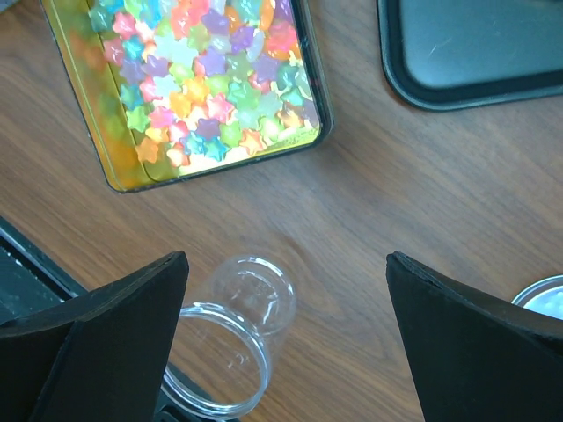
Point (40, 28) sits 295 millimeters from the camera.
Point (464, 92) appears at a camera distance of 230 millimeters.
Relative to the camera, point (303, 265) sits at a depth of 299 millimeters.
